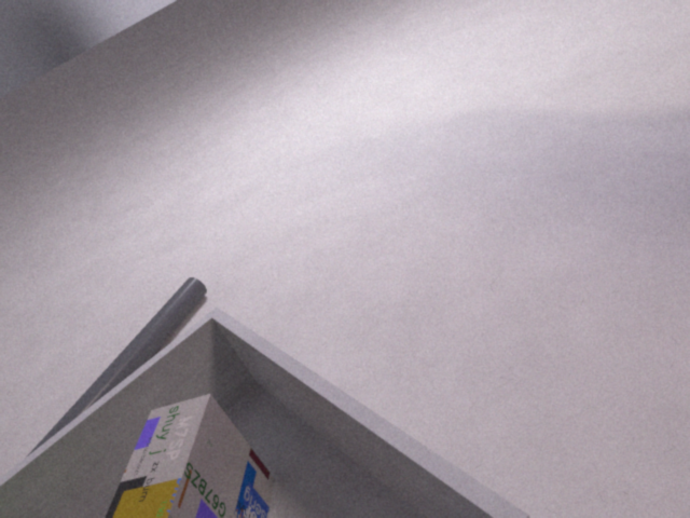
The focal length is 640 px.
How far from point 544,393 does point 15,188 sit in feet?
5.031

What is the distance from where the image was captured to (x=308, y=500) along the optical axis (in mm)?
394

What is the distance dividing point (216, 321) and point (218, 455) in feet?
0.415

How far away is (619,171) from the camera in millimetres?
541

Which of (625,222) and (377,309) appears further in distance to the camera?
(377,309)

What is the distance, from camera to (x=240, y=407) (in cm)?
49.6

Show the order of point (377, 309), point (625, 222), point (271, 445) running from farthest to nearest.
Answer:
point (377, 309)
point (625, 222)
point (271, 445)

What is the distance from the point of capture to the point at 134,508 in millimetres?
325

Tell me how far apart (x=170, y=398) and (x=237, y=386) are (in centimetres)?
5.3

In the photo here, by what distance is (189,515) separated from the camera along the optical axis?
12.86 inches

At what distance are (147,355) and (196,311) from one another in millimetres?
73

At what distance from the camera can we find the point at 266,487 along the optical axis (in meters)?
0.406

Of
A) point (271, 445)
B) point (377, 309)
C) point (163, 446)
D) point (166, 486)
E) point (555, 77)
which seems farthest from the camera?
point (555, 77)

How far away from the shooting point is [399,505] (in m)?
0.363

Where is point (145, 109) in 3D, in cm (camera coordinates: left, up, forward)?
(52.7, 39.4, 169.1)

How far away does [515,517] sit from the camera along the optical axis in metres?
0.248

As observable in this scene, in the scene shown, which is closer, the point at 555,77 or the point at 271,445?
the point at 271,445

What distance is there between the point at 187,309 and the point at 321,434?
0.268m

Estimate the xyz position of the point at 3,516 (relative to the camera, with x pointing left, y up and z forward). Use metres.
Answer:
(0.224, -0.169, 0.422)

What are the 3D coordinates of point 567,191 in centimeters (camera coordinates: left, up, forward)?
(-19.1, 5.8, 54.9)

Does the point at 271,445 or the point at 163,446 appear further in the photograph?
the point at 271,445

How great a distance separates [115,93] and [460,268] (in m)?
1.927

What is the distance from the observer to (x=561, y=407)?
37.4 centimetres
